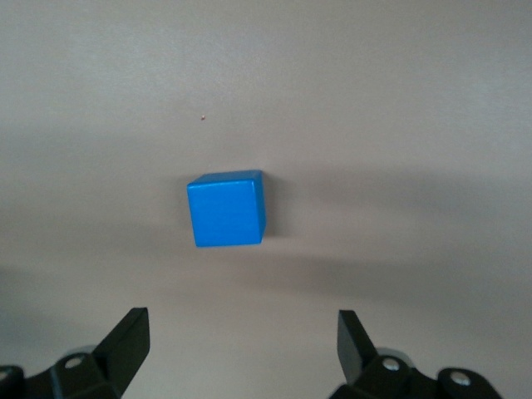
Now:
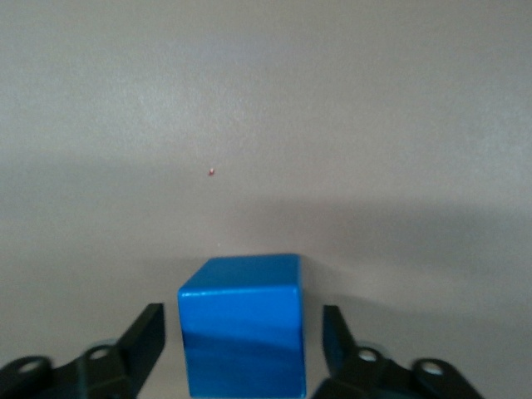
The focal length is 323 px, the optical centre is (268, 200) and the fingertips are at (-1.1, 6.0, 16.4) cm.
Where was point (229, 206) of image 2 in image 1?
[215, 140]
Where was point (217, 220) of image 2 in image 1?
[207, 149]
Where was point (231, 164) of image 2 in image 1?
[216, 112]
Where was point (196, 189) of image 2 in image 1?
[193, 129]
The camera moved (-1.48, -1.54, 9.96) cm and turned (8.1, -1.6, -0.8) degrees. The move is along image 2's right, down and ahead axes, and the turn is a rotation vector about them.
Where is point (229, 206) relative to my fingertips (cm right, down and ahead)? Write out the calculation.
In image 1: (215, 140)
Lens distortion: small
With the camera's turn undone = (215, 140) rotated by (-8.1, 1.6, 0.8) degrees = (226, 186)
Shift in y = 186 − 206 = -20 px
Pixels from centre = 186 − 200 = -14 px
Depth = (focal length × move down − pixels from centre × move ahead) ÷ shift = (323 × (-1.54) − (-14) × 9.96) ÷ (-20) = (-497.42 − (-139.44)) ÷ (-20) = -357.98 ÷ (-20) = 17.9 cm
Right of the camera = (x − centre x) × depth ÷ focal length = (229 − 268) × 17.9 ÷ 323 = -2.2 cm
Down from the camera = (y − centre y) × depth ÷ focal length = (206 − 200) × 17.9 ÷ 323 = 0.3 cm
From the fingertips = (right, down, depth) − fingertips = (-2.2, 0.3, 17.9) − (-1.1, 6.0, 16.4) = (-1.1, -5.7, 1.5) cm
Between the fingers? no
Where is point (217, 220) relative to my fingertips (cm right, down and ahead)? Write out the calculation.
In image 1: (207, 149)
Lens distortion: small
With the camera's turn undone = (207, 149) rotated by (-8.1, 1.6, 0.8) degrees = (217, 194)
Shift in y = 194 − 220 = -26 px
Pixels from centre = 194 − 200 = -6 px
Depth = (focal length × move down − pixels from centre × move ahead) ÷ shift = (323 × (-1.54) − (-6) × 9.96) ÷ (-26) = (-497.42 − (-59.76)) ÷ (-26) = -437.66 ÷ (-26) = 16.8 cm
Right of the camera = (x − centre x) × depth ÷ focal length = (217 − 268) × 16.8 ÷ 323 = -2.7 cm
Down from the camera = (y − centre y) × depth ÷ focal length = (220 − 200) × 16.8 ÷ 323 = 1.0 cm
From the fingertips = (right, down, depth) − fingertips = (-2.7, 1.0, 16.8) − (-1.1, 6.0, 16.4) = (-1.6, -5.0, 0.4) cm
Between the fingers? no
